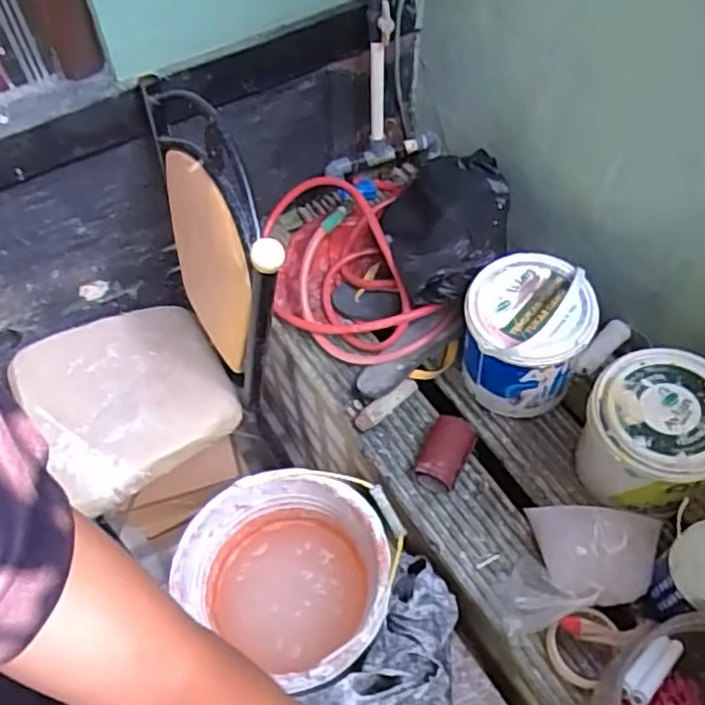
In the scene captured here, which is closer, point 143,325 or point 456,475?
point 456,475

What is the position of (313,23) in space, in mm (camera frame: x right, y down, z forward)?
(-61, -511, 1033)

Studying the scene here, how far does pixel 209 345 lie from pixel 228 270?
0.17 m

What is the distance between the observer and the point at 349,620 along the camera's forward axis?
93.9cm

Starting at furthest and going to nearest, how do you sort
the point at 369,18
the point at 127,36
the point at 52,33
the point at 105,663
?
the point at 127,36 > the point at 369,18 > the point at 52,33 > the point at 105,663

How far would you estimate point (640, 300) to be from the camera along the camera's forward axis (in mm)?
1063

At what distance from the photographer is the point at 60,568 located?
0.867ft

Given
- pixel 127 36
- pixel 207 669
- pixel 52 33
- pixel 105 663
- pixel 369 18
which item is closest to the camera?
pixel 105 663

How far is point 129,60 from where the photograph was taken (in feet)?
4.09

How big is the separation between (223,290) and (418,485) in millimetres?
487

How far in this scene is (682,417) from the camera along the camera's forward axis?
85.9cm

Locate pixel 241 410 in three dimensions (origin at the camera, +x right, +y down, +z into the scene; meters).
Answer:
(-0.199, 0.105, 1.192)

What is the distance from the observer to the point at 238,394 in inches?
45.38

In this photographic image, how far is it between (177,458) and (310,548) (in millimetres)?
287

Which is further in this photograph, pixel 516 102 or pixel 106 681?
pixel 516 102

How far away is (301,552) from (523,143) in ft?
2.50

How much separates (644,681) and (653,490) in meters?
0.25

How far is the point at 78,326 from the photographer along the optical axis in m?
1.24

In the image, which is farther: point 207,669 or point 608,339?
point 608,339

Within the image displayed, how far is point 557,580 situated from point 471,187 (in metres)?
0.61

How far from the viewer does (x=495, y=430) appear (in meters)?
1.09

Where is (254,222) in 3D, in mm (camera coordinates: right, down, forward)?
(-123, -163, 835)

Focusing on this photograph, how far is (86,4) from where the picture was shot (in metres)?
0.87
